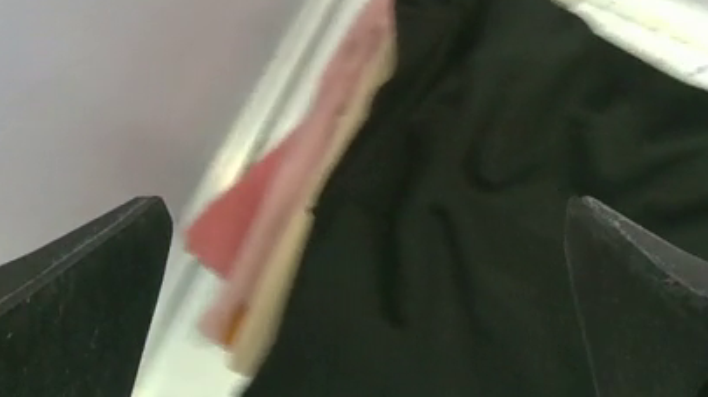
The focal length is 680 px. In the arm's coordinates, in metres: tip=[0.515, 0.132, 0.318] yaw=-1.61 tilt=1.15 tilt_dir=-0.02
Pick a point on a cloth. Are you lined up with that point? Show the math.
Cloth: at (427, 362)
Where the gripper would land if it went straight down: (391, 263)
Offset right in the picture ≈ 0.015 m
Offset up in the picture ≈ -0.040 m
Picture right, in the arm's axes = (cos(yaw), sin(yaw)) = (cos(-1.61), sin(-1.61)) = (-0.039, -0.999)
Picture up, in the arm's axes = (-sin(yaw), cos(yaw)) = (0.999, -0.039)
Move = offset right × picture right + offset up × picture up = 0.015 × (-0.039, -0.999) + (-0.040) × (0.999, -0.039) = (-0.041, -0.013) m
New position = tip + move = (0.515, 0.132) + (-0.041, -0.013) = (0.474, 0.119) m
Distance to move = √((-0.041)² + (-0.013)²) = 0.043 m
Lined up (within 0.02 m)? 0.043 ≥ 0.02, so no
